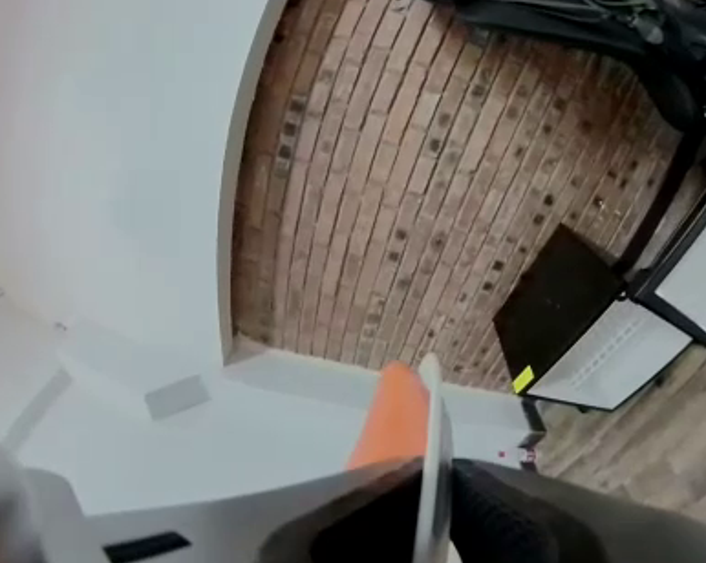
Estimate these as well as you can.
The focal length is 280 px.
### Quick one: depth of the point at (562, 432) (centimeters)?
84.8

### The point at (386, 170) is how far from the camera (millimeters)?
812

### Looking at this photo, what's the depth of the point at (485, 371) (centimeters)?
106.3

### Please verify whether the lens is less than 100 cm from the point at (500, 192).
yes

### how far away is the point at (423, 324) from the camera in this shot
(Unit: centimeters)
100.8

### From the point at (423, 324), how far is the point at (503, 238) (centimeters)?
43.0

